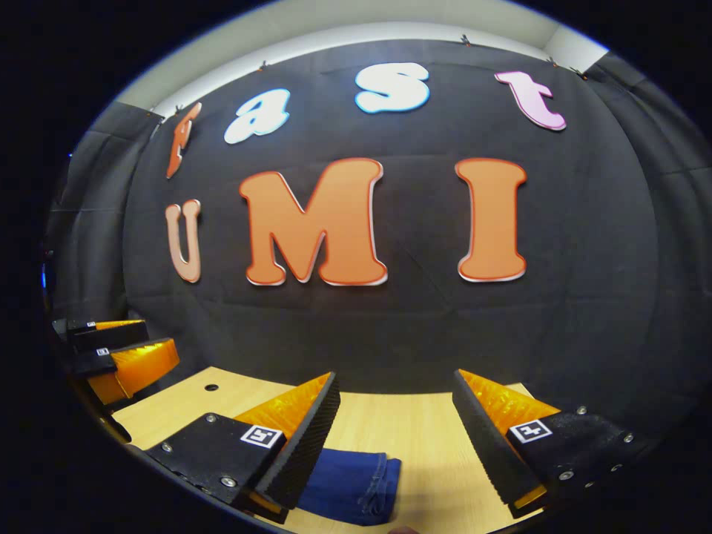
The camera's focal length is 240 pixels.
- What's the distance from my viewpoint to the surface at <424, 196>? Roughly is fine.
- about 46 cm
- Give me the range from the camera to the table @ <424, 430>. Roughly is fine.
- about 41 cm
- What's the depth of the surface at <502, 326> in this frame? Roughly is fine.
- about 46 cm
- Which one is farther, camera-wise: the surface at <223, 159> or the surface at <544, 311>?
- the surface at <223, 159>
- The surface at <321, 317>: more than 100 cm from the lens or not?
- no
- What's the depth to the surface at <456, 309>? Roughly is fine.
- about 49 cm
